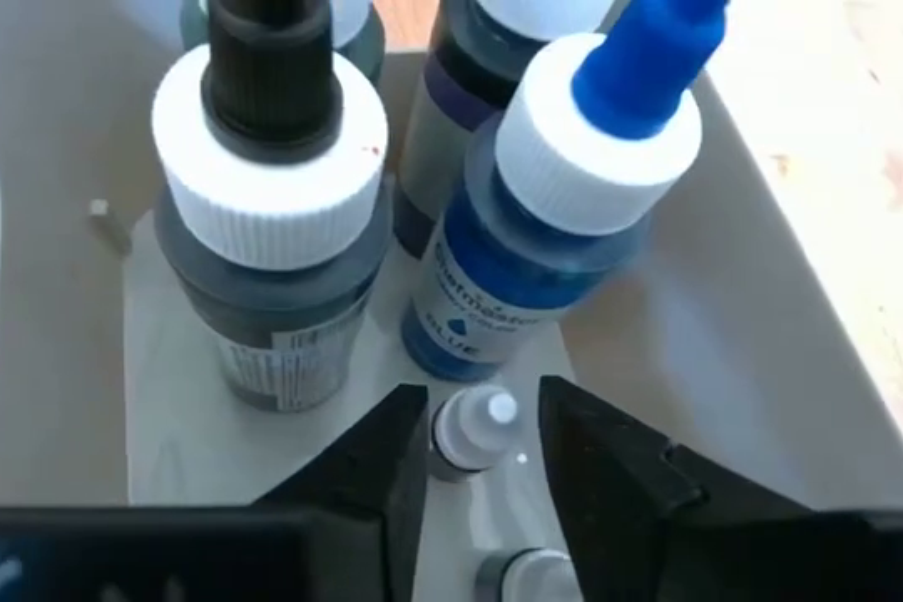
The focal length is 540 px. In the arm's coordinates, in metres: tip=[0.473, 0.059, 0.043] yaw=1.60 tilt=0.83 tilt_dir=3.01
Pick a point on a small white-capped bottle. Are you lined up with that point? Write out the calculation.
Small white-capped bottle: at (475, 432)
Going straight down, the gripper lands at: (472, 409)
Gap right in the picture ≈ 0.002 m
Gap up in the picture ≈ -0.005 m
Picture right, in the arm's axes = (cos(yaw), sin(yaw)) = (cos(1.60), sin(1.60)) = (-0.029, 1.000)
Picture up, in the arm's axes = (-sin(yaw), cos(yaw)) = (-1.000, -0.029)
Move = gap right × picture right + gap up × picture up = 0.002 × (-0.029, 1.000) + (-0.005) × (-1.000, -0.029) = (0.005, 0.002) m
Goal = tip + move = (0.473, 0.059) + (0.005, 0.002) = (0.478, 0.061) m
Distance to move = √(0.005² + 0.002²) = 0.005 m
Lined up (within 0.02 m)? 0.005 < 0.02, so yes
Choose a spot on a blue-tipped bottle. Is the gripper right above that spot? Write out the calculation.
Blue-tipped bottle: at (572, 166)
Going straight down, the gripper lands at: (472, 409)
Gap right in the picture ≈ 0.002 m
Gap up in the picture ≈ 0.018 m
Picture right, in the arm's axes = (cos(yaw), sin(yaw)) = (cos(1.60), sin(1.60)) = (-0.029, 1.000)
Picture up, in the arm's axes = (-sin(yaw), cos(yaw)) = (-1.000, -0.029)
Move = gap right × picture right + gap up × picture up = 0.002 × (-0.029, 1.000) + 0.018 × (-1.000, -0.029) = (-0.018, 0.001) m
Goal = tip + move = (0.473, 0.059) + (-0.018, 0.001) = (0.455, 0.060) m
Distance to move = √((-0.018)² + 0.001²) = 0.018 m
Lined up (within 0.02 m)? 0.018 < 0.02, so yes
